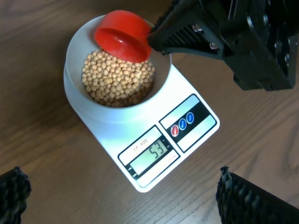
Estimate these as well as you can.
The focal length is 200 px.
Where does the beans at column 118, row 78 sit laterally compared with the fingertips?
0.3 in to the left
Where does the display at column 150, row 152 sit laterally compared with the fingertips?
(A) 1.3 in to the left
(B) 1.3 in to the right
(B)
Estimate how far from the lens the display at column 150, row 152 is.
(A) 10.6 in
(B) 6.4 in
(A)
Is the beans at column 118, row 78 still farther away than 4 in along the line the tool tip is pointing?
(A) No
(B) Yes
(B)
